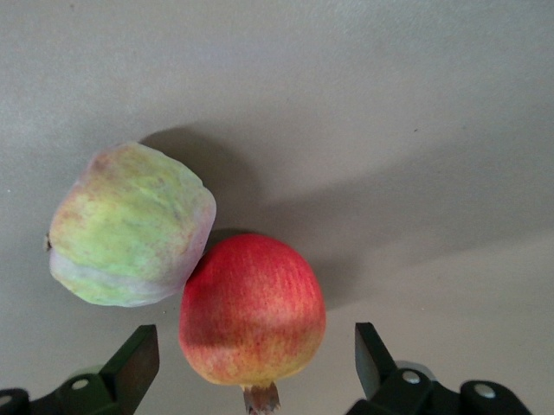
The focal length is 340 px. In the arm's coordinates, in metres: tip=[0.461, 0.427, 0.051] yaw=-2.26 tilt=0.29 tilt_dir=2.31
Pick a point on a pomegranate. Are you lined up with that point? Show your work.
Pomegranate: at (252, 306)
Where the gripper would land: (256, 330)
Gap right in the picture ≈ -0.001 m
Gap up in the picture ≈ 0.021 m
Picture right, in the arm's axes = (cos(yaw), sin(yaw)) = (cos(-2.26), sin(-2.26)) = (-0.636, -0.772)
Picture up, in the arm's axes = (-sin(yaw), cos(yaw)) = (0.772, -0.636)
Move = gap right * picture right + gap up * picture up = -0.001 * (-0.636, -0.772) + 0.021 * (0.772, -0.636) = (0.017, -0.013) m
Target = tip + move = (0.461, 0.427) + (0.017, -0.013) = (0.478, 0.414) m
Length of the move = sqrt(0.017^2 + (-0.013)^2) = 0.021 m
Lined up (within 0.02 m)? 0.021 >= 0.02, so no
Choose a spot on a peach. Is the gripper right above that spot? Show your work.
Peach: at (131, 225)
Where the gripper would land: (256, 330)
Gap right in the picture ≈ -0.050 m
Gap up in the picture ≈ 0.060 m
Picture right, in the arm's axes = (cos(yaw), sin(yaw)) = (cos(-2.26), sin(-2.26)) = (-0.636, -0.772)
Picture up, in the arm's axes = (-sin(yaw), cos(yaw)) = (0.772, -0.636)
Move = gap right * picture right + gap up * picture up = -0.050 * (-0.636, -0.772) + 0.060 * (0.772, -0.636) = (0.078, 0.000) m
Target = tip + move = (0.461, 0.427) + (0.078, 0.000) = (0.539, 0.427) m
Length of the move = sqrt(0.078^2 + 0.000^2) = 0.078 m
Lined up (within 0.02 m)? 0.078 >= 0.02, so no
